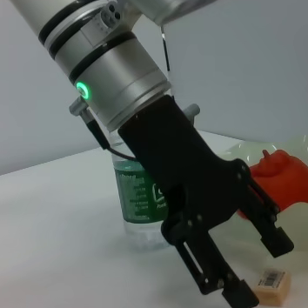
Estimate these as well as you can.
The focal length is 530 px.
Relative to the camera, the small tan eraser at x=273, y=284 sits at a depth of 39.5 cm.
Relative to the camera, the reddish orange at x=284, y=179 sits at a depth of 50.1 cm.
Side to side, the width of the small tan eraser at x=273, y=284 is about 2.6 cm.
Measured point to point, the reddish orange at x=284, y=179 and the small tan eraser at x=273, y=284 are 12.8 cm apart.
